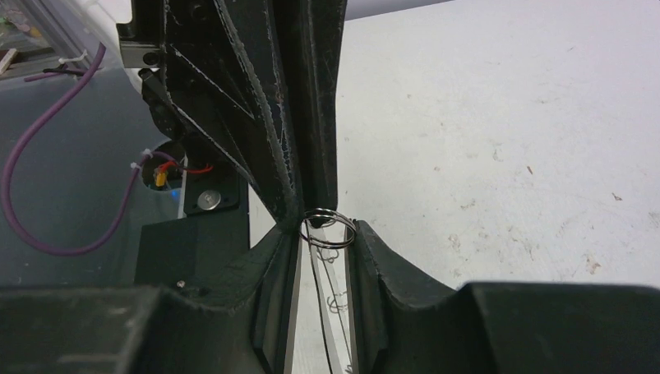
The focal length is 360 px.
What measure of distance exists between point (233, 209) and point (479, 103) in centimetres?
36.3

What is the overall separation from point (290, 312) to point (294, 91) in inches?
2.80

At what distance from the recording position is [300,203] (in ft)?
0.386

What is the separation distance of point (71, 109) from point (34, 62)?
8.24 inches

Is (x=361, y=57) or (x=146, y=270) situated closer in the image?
(x=146, y=270)

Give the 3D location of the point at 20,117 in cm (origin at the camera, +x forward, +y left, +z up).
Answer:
(59.5, 52.4, 11.8)

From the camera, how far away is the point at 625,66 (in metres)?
0.508

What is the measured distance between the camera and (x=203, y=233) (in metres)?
0.426

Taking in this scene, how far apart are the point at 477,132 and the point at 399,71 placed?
0.533 feet

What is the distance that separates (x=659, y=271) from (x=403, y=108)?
335 mm

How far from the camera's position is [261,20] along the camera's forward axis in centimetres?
10.2

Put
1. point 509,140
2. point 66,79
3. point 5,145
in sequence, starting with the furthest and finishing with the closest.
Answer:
point 66,79, point 5,145, point 509,140

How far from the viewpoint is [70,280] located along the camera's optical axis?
411 mm

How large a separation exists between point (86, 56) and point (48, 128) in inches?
5.96

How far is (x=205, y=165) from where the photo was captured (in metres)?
0.473

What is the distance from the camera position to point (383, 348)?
6.3cm

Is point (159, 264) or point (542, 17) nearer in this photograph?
point (159, 264)

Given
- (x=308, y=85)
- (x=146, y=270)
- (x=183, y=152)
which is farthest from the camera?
(x=183, y=152)

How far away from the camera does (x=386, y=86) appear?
0.538 metres

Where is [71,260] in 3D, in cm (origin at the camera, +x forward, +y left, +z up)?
(42.8, 31.3, -8.8)

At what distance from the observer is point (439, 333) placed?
0.043 m

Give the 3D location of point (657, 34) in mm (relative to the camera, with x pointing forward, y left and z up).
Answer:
(537, -501, 233)

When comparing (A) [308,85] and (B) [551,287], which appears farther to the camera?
(A) [308,85]
